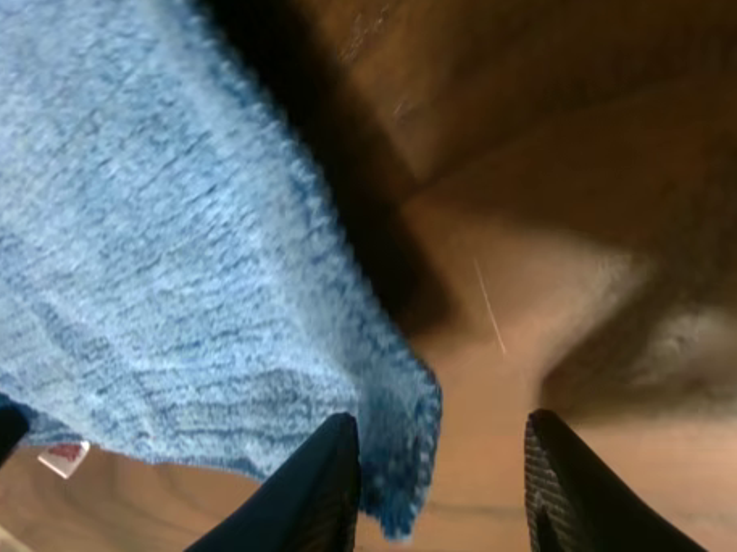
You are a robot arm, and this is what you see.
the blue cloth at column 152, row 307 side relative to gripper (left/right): left
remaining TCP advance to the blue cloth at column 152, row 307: 2.1 in
